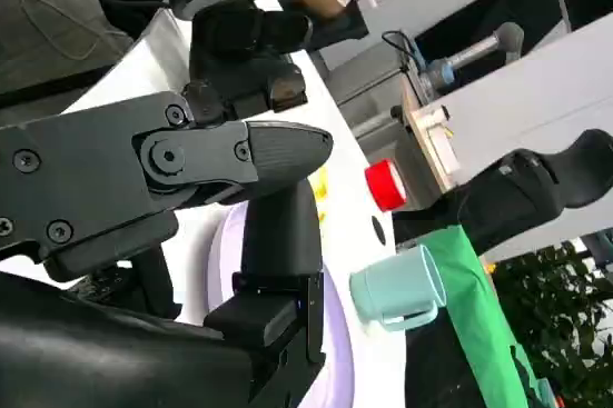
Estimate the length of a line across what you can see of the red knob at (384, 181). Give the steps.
True size ~ 9.6 cm
Edge pixels: (376, 162), (396, 209)
Size in pixels = sqrt((396 - 376)**2 + (209 - 162)**2) = 51 px
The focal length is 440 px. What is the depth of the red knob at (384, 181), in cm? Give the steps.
Depth = focal length * true size / size in pixels = 440 * 9.6 / 51 = 82.8 cm
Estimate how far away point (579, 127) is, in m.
1.83
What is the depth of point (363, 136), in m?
1.92
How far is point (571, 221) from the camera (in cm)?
206.5
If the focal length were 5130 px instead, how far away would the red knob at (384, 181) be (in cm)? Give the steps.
Depth = focal length * true size / size in pixels = 5130 * 9.6 / 51 = 965.6 cm
